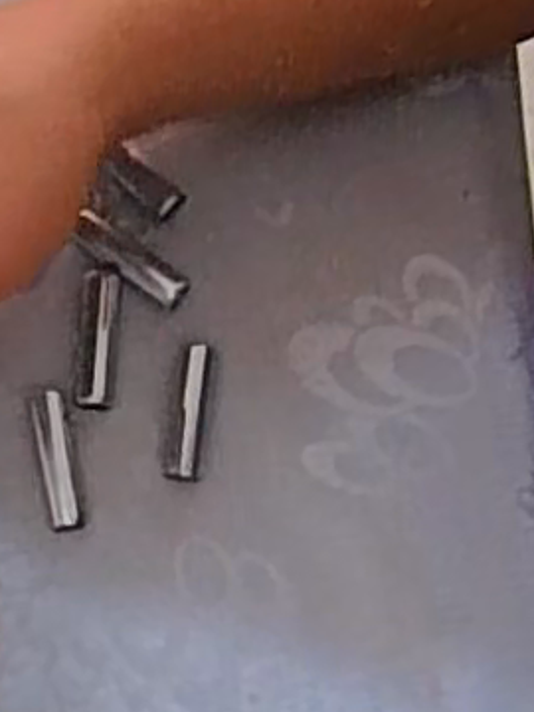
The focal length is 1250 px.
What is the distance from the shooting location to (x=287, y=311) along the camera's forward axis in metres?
0.372

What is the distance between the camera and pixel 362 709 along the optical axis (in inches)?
13.47

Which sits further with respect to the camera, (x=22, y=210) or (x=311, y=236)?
(x=311, y=236)

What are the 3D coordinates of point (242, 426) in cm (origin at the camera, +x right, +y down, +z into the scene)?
(-0.7, 2.0, 36.0)

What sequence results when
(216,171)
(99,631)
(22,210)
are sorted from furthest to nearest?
1. (216,171)
2. (99,631)
3. (22,210)

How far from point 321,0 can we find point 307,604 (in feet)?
0.542

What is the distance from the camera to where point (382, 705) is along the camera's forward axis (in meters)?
0.342

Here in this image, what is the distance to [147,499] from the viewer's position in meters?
0.354

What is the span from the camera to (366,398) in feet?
1.202

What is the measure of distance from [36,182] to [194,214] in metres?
0.095

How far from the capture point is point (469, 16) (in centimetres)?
37.4

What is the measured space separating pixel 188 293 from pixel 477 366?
88mm

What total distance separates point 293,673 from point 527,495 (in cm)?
8.5

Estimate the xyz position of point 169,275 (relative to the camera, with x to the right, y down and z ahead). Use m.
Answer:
(-0.029, -0.023, 0.368)

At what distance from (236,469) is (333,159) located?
3.99 inches

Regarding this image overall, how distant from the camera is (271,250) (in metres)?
0.377

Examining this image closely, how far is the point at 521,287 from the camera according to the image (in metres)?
0.382

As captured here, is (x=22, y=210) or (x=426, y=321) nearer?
(x=22, y=210)

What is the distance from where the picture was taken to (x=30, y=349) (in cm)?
36.2

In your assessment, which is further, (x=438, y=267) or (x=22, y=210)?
(x=438, y=267)

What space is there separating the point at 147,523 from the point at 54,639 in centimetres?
4.2

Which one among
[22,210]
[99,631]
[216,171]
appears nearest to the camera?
[22,210]

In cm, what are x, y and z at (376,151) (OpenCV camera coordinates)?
(3.3, -6.2, 38.8)
